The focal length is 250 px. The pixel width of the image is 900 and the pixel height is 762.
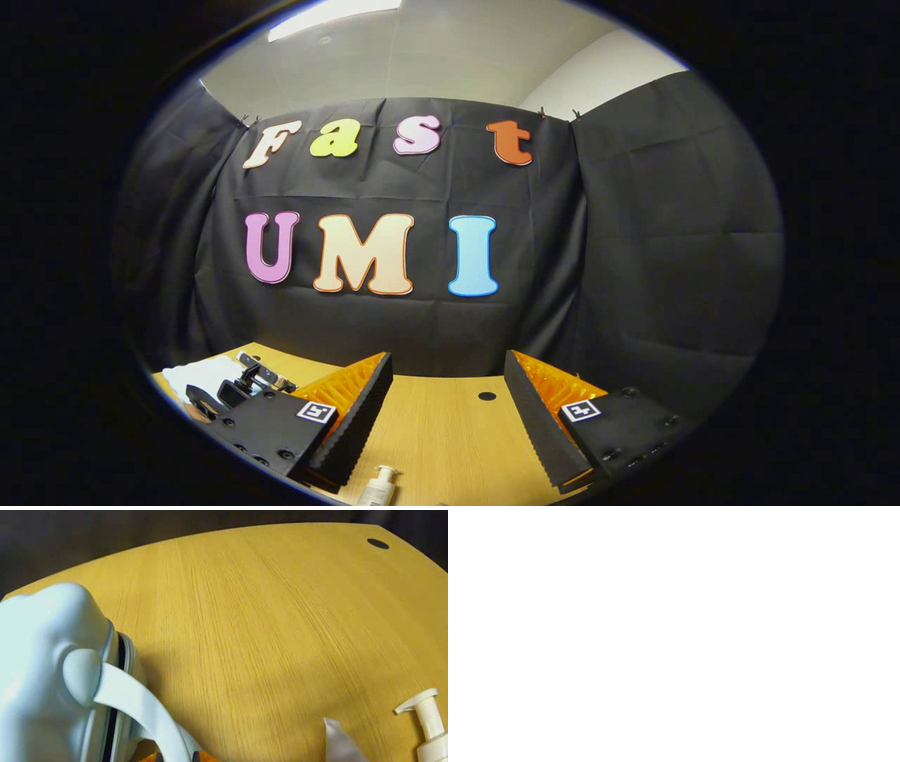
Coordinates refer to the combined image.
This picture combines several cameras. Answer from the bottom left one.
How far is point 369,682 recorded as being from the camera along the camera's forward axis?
0.206 meters

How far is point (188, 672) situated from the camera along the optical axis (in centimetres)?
23.2

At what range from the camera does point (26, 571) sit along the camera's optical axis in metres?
0.460

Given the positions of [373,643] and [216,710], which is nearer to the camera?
[216,710]

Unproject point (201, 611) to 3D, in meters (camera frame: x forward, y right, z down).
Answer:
(0.301, -0.027, -0.035)

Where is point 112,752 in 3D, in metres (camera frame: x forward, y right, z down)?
(0.118, -0.064, 0.079)

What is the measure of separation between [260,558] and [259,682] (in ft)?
0.855

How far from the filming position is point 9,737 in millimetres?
71

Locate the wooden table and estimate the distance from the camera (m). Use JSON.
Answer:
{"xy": [287, 599], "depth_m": 0.303}

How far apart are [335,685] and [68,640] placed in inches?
8.69

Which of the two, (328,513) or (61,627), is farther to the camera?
(328,513)

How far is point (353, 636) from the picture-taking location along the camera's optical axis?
0.820 feet

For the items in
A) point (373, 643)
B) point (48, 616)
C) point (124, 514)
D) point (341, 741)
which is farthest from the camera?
point (124, 514)

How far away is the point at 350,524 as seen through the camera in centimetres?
51.5

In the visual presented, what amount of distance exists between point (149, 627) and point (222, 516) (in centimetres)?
36.9

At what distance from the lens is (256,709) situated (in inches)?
7.80

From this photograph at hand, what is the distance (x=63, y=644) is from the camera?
11.2 cm

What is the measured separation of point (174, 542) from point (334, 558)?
12.96 inches
